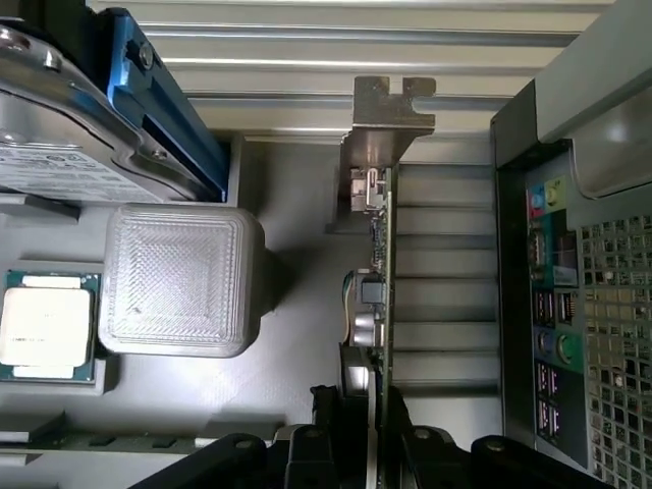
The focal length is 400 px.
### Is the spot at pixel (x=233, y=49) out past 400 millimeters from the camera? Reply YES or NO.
NO

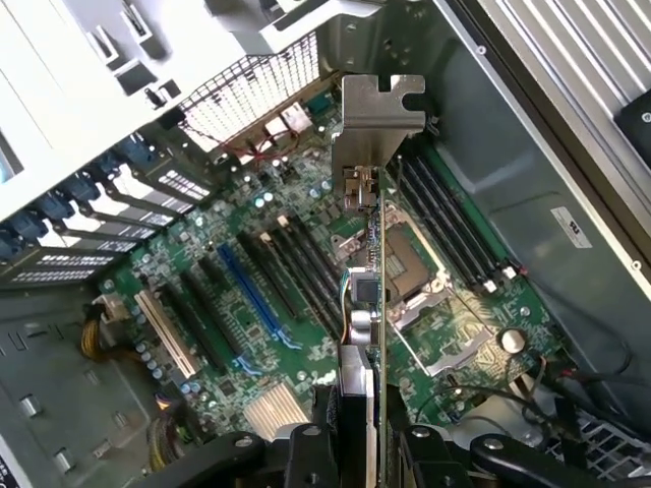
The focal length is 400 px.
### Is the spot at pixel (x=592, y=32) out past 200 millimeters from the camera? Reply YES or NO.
YES

